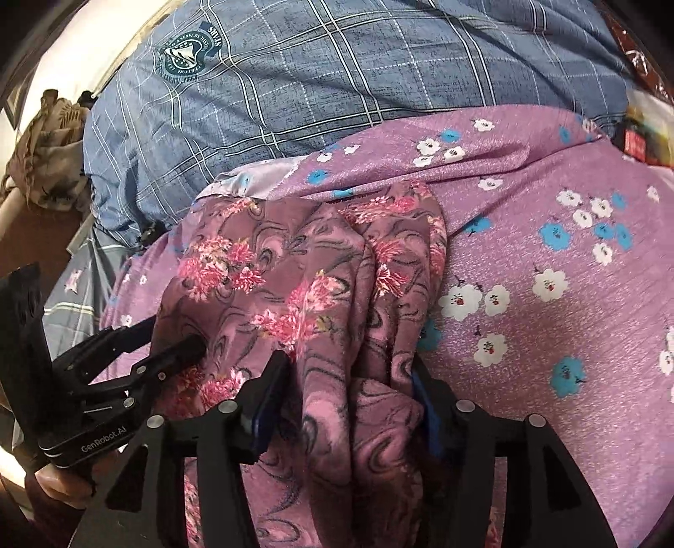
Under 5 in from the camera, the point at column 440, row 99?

No.

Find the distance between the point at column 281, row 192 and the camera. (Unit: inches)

10 in.

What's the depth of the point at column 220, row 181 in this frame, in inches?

14 in.

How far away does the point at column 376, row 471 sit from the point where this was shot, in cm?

7 cm.

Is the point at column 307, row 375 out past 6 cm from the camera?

Yes.

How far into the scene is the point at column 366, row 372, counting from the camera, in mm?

100 mm.

